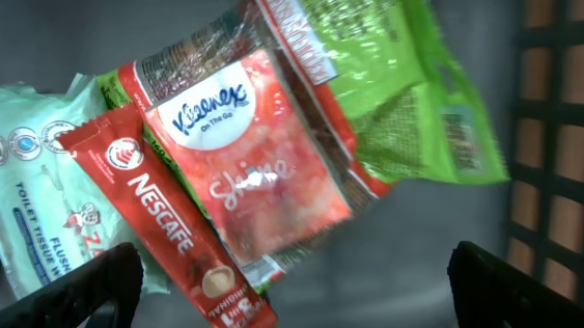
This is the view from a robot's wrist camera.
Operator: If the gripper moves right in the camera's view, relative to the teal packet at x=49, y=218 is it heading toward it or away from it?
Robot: away from it
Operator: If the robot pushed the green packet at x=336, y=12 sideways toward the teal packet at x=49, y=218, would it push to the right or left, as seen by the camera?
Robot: left
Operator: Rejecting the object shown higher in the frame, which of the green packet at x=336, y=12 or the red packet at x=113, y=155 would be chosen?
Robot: the red packet
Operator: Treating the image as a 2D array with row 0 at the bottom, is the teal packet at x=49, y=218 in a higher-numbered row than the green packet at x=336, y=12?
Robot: no
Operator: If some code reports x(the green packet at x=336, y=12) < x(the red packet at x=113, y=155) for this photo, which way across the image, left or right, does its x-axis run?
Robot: left
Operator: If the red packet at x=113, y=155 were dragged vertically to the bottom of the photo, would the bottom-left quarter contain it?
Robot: yes
